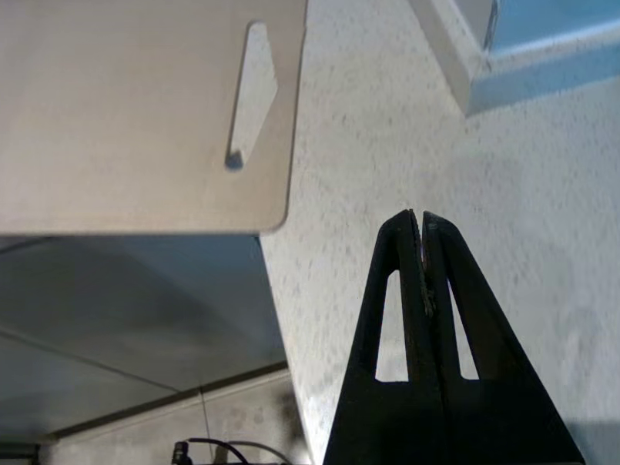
the cutting board at (69, 97) depth (cm) ... 44
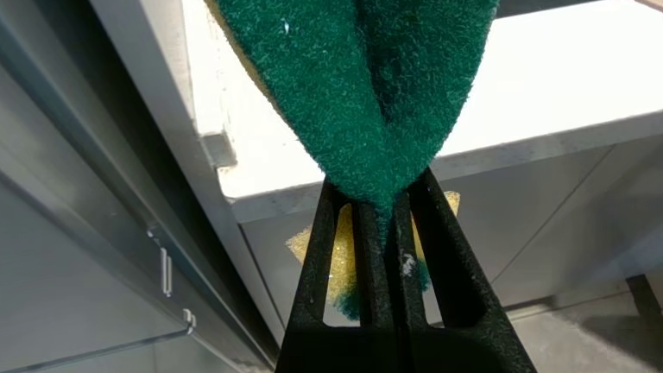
point (469, 133) depth (cm) ... 37
